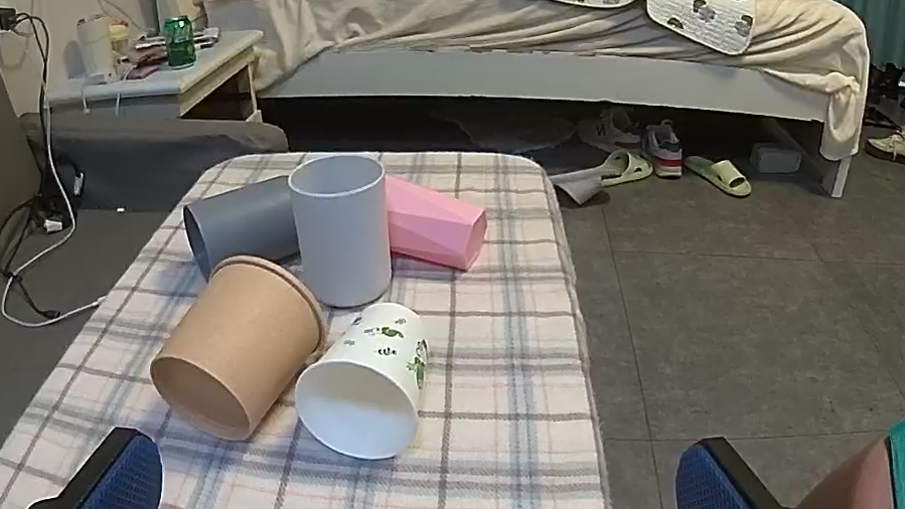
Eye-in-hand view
Would the right arm have the shorter reach to the dark grey cup near (x=241, y=220), if arms stood at the photo's left and right edges? Format: JSON -> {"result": "no"}
Once the picture is rotated 180 degrees, which would have the smaller top-origin y pixel value, the pink cup near (x=434, y=220) or the brown paper cup near (x=241, y=345)? Format: JSON -> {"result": "the brown paper cup"}
Which way in the image would the dark grey cup near (x=241, y=220) need to slide to cover the pink cup near (x=434, y=220), right or left? Format: JSON -> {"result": "right"}
When handing tools across in bottom-to-top image order, which of the brown paper cup near (x=241, y=345) or the pink cup near (x=434, y=220) passes over first? Format: JSON -> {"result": "the brown paper cup"}
